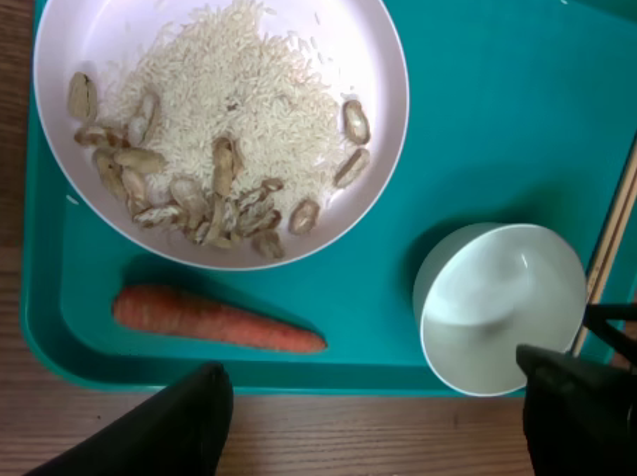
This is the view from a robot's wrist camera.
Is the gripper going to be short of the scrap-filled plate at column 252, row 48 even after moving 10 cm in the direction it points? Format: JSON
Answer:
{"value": true}
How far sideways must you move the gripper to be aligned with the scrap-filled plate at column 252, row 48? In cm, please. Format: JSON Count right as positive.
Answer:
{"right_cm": -6.8}
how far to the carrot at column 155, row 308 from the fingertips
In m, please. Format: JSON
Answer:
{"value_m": 0.194}
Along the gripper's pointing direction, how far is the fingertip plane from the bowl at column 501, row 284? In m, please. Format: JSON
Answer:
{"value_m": 0.211}
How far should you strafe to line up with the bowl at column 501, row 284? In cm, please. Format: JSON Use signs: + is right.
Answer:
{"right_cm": 8.9}
